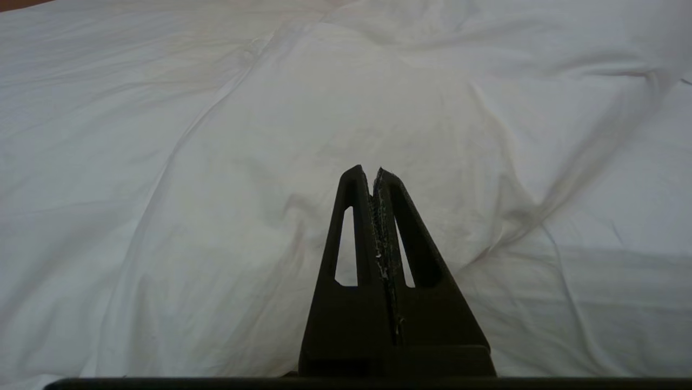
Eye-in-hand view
**Question:** What depth would a depth sensor at the camera report for the duvet at pixel (215, 135)?
**Answer:** about 28.6 centimetres

**Question:** From the camera, how far is point (70, 62)?
**Answer:** about 60.4 centimetres

**Question:** Between point (624, 236) and point (54, 149), which is at greater depth?
**Answer:** point (54, 149)

**Question:** Find the distance between point (126, 71) and the camera.
**Answer:** about 55.8 centimetres

**Question:** What's the length of the vector from point (126, 71) to the duvet at pixel (215, 135)?
**Answer:** about 39.7 centimetres

**Question:** What is the depth value of point (97, 284)?
**Answer:** about 31.0 centimetres

**Question:** Camera distance of point (632, 50)?
**Answer:** about 35.1 centimetres

**Question:** What's the depth of point (613, 205) in this frame?
**Answer:** about 34.6 centimetres

